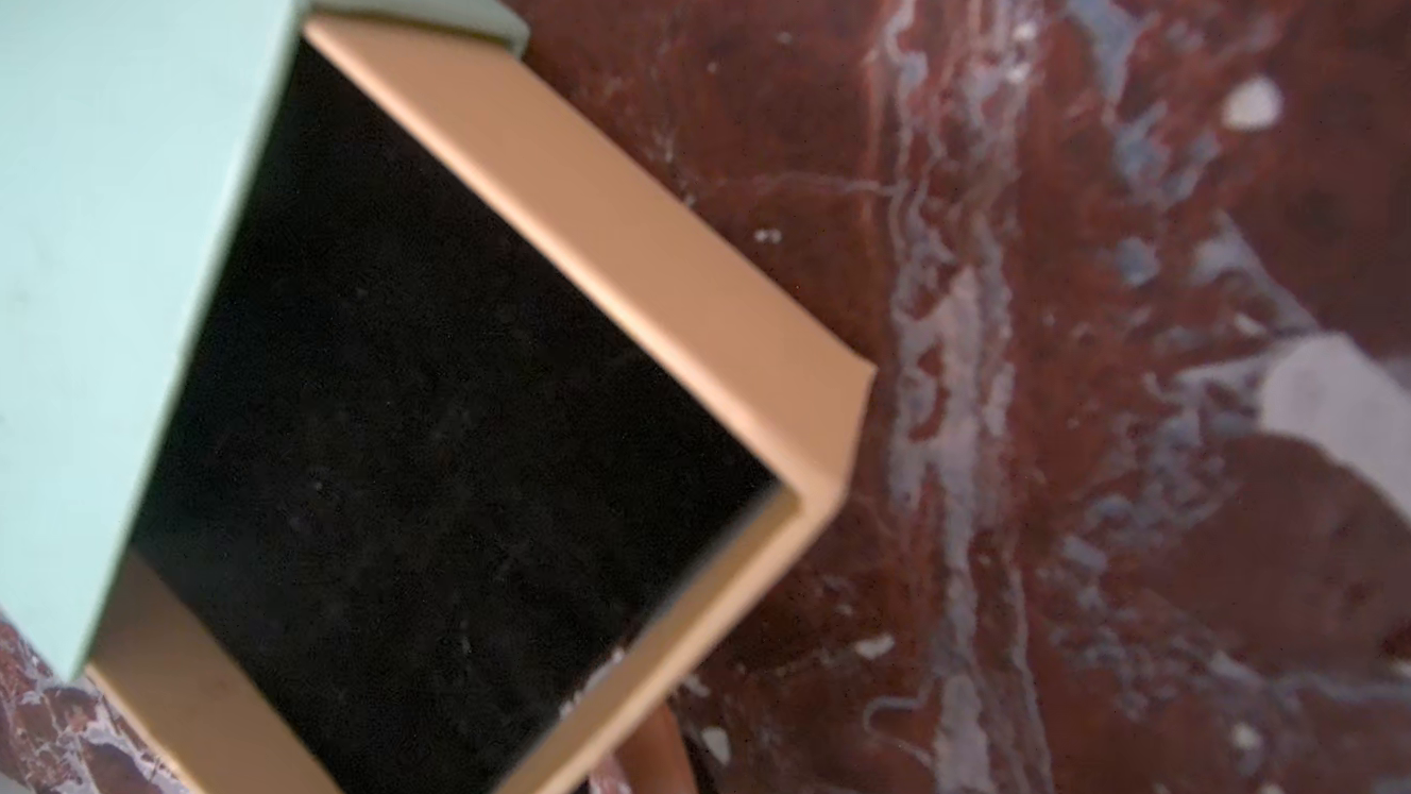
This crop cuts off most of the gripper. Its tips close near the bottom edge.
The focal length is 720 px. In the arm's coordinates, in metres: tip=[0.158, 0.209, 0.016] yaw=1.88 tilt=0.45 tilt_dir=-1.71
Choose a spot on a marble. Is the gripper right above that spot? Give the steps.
Marble: pixel (1132, 47)
Where the gripper would land: (648, 717)
Gap right in the picture ~ 0.045 m
Gap up in the picture ~ 0.082 m
Picture right, in the arm's axes = (cos(yaw), sin(yaw)) = (cos(1.88), sin(1.88)) = (-0.304, 0.953)
Picture up, in the arm's axes = (-sin(yaw), cos(yaw)) = (-0.953, -0.304)
Move = gap right * picture right + gap up * picture up = 0.045 * (-0.304, 0.953) + 0.082 * (-0.953, -0.304) = (-0.092, 0.018) m
Goal = tip + move = (0.158, 0.209) + (-0.092, 0.018) = (0.066, 0.227) m
Distance to move = sqrt((-0.092)**2 + 0.018**2) = 0.094 m
Lined up (within 0.02 m)? 0.094 >= 0.02, so no
